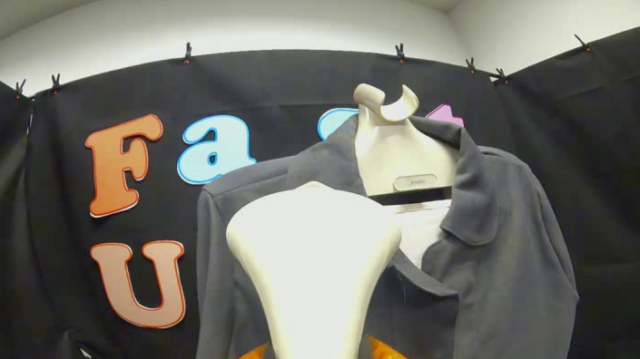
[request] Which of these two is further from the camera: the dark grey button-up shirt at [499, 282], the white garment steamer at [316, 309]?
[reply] The dark grey button-up shirt, by depth.
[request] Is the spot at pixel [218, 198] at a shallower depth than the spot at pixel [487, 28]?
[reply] yes
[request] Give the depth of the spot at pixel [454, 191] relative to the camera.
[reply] That's 27.2 centimeters.
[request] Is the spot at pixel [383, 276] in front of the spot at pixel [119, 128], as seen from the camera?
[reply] yes
